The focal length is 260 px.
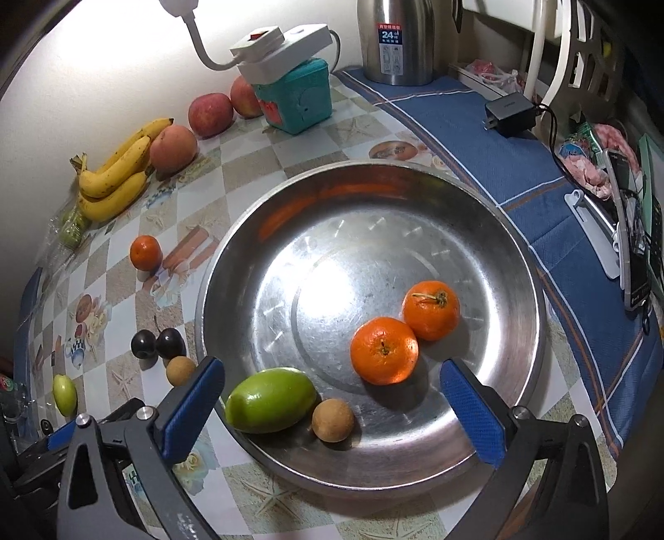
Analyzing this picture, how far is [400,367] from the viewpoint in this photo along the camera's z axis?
12.9cm

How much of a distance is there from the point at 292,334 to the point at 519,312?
0.160m

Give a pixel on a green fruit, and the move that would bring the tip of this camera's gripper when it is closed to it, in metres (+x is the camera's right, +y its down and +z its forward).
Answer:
(270, 400), offset (-0.033, 0.025, -0.005)

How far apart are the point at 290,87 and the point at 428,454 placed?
343 millimetres

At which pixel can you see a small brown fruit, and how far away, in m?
(333, 420), 0.130 m

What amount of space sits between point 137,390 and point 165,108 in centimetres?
44.1

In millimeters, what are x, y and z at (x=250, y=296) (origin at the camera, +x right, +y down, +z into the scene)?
(-61, 8, 188)

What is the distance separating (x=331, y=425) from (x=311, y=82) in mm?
325

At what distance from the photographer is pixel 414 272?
0.182m

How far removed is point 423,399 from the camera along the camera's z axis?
0.478 ft

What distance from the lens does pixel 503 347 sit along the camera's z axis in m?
0.140

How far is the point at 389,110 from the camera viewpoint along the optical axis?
276 millimetres

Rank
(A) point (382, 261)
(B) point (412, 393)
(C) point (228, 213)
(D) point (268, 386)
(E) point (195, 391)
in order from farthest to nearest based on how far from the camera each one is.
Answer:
(C) point (228, 213) → (A) point (382, 261) → (B) point (412, 393) → (D) point (268, 386) → (E) point (195, 391)

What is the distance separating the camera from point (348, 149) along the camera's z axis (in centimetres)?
24.8

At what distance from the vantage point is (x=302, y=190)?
0.198 meters

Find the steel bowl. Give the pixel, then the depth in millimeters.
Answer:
(415, 208), 195 millimeters

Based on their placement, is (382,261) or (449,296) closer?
(449,296)

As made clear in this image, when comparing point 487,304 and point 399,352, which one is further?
point 487,304

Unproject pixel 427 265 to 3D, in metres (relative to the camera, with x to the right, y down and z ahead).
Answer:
(0.073, -0.015, 0.183)

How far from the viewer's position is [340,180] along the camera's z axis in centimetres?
20.0
